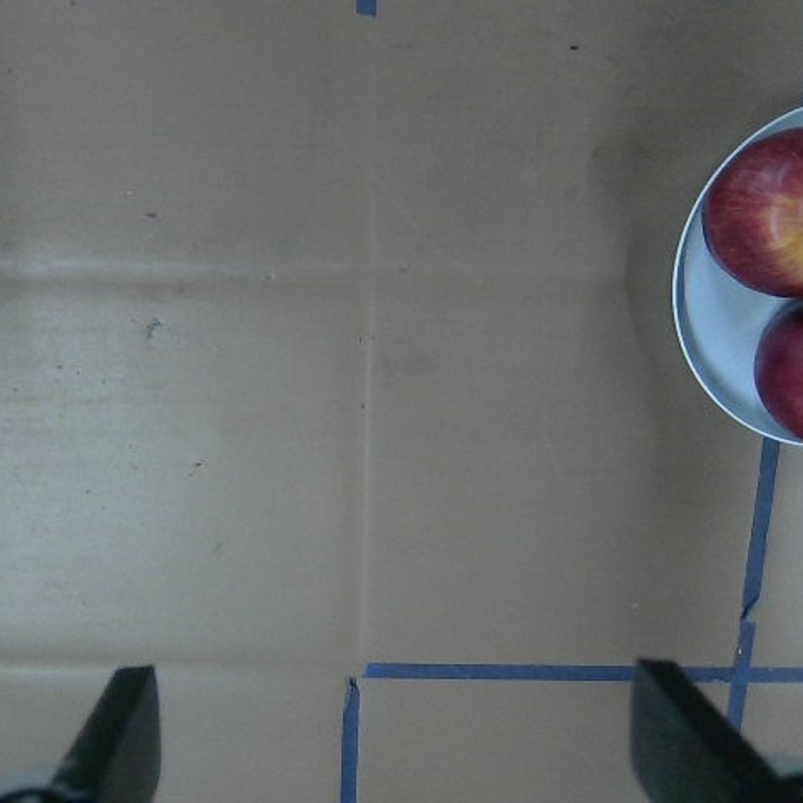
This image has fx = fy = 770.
[request] Splitting the photo down the middle, which half would be safe to throw away if the apple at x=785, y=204 is needed, left or right?
[reply] left
[request] If the image gets a direction arrow showing which way the gripper must move to reach the apple, does it point left or right?
[reply] right
